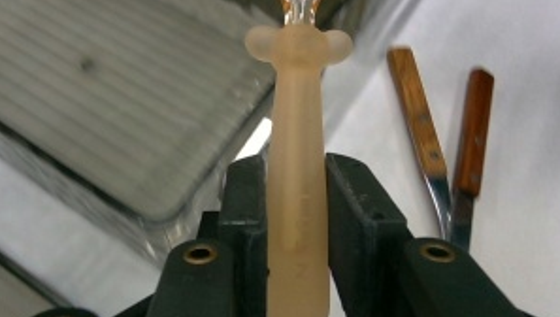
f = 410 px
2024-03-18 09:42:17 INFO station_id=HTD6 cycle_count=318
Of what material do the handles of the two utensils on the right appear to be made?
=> Wood
Estimate the camera's range to point (x=383, y=127). Report lengths in cm. Reply in plain English.
=> Roughly 25.7cm from the viewpoint.
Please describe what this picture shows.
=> A dark gripper holds a long, translucent beige object above a white surface, with a clear tray-like container on the left and two wooden-handled utensils on the right.
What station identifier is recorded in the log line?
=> HTD6
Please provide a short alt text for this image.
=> A gripper holds a pale, translucent object near a tray and two utensils.
depth of point (x=129, y=246)
Report lengths in cm. Reply in plain English.
=> 19.8cm.
Looking at this photo, would you say the point at (x=298, y=189) is nearer to the camera than point (x=434, y=46)? Write 1 for yes and 0 for no.
=> 1
Not the pixel distance, the real one: how far is point (x=0, y=272) from the point at (x=298, y=189)? Report lengths in cm. Reply in plain English.
=> Roughly 17.6cm in a straight line.
